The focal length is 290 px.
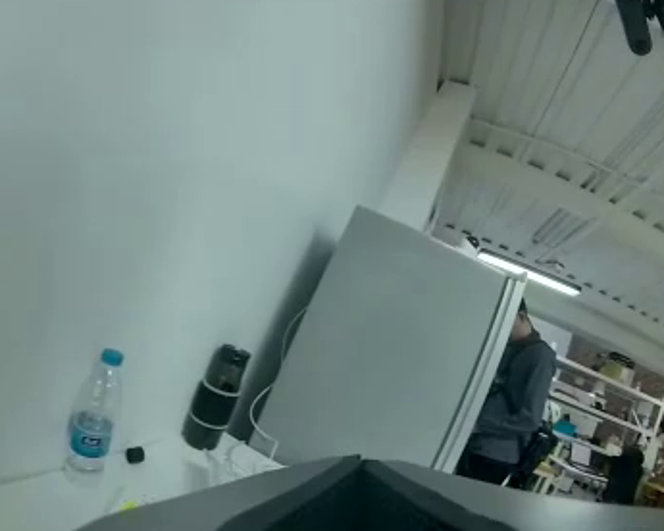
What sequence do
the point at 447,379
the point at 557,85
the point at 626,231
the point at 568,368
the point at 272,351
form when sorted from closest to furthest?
1. the point at 447,379
2. the point at 272,351
3. the point at 557,85
4. the point at 626,231
5. the point at 568,368

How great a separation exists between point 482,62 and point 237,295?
6.464 feet

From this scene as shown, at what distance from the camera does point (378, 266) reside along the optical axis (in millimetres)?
786

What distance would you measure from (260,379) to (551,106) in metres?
2.254

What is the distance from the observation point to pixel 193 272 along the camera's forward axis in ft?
1.683

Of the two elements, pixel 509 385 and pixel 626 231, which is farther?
pixel 626 231

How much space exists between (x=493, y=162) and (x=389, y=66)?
163.5 centimetres

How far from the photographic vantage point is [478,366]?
70.3 cm

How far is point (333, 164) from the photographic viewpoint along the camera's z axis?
34.53 inches

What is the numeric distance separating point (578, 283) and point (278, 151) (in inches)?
160.74

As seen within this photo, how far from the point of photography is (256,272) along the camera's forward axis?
0.704 meters

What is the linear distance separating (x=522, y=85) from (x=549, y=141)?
489mm

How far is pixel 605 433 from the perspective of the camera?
242.2 cm

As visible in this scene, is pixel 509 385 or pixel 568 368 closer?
pixel 509 385

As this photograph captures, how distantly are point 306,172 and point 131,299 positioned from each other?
0.515m

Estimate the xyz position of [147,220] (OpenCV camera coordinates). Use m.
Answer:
(-0.266, -0.070, 0.394)

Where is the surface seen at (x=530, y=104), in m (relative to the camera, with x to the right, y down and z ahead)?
(1.266, -1.115, 1.588)

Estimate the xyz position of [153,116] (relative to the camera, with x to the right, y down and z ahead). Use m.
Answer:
(-0.235, -0.200, 0.345)

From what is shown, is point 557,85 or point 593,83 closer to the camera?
point 593,83

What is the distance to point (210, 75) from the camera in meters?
0.399

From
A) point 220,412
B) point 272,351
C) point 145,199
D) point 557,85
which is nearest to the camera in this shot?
point 145,199

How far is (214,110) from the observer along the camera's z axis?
43.3cm

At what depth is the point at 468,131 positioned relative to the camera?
2.119m
